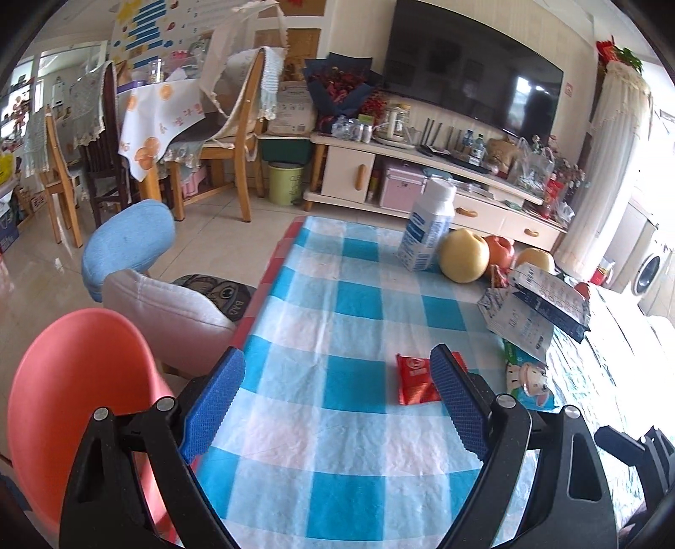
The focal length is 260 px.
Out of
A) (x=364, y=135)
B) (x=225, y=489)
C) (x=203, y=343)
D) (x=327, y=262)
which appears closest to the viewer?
(x=225, y=489)

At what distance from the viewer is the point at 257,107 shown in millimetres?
958

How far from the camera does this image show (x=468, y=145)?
131.7 cm

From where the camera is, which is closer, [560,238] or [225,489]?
[225,489]

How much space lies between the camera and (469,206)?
1.32 metres

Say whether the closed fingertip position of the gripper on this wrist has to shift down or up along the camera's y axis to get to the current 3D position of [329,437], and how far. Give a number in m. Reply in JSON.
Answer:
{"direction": "down", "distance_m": 0.090}

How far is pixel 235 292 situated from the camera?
547mm

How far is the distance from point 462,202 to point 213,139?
1.35 metres

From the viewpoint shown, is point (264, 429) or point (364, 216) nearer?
point (264, 429)

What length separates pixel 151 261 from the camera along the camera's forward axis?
44.9 centimetres

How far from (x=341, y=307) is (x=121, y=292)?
0.28m

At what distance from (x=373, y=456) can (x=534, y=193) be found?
1748 mm

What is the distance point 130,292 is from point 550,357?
51.7cm

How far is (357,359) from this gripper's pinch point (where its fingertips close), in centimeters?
12.3

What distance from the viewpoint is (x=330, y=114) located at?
3.866 feet

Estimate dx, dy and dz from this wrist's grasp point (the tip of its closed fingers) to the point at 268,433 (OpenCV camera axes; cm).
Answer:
(-5.6, 8.6, 4.2)

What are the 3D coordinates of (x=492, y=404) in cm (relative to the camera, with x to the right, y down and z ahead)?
(5.0, 4.1, 6.7)

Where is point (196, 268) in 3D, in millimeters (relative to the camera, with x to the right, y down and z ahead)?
(-606, -45, 988)

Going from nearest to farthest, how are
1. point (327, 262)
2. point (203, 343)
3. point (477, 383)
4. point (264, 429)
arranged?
1. point (477, 383)
2. point (264, 429)
3. point (203, 343)
4. point (327, 262)

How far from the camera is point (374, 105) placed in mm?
1228

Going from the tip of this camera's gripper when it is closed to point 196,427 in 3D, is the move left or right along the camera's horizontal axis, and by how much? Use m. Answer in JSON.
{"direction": "left", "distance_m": 0.044}

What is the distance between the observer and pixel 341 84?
1065 millimetres

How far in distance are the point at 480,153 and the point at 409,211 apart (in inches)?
24.75

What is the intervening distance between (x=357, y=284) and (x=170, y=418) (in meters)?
0.29

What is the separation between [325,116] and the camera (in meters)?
1.20

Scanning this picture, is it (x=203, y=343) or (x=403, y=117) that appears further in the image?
(x=403, y=117)

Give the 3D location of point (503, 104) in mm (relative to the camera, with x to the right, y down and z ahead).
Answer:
(1038, -1105, 1110)
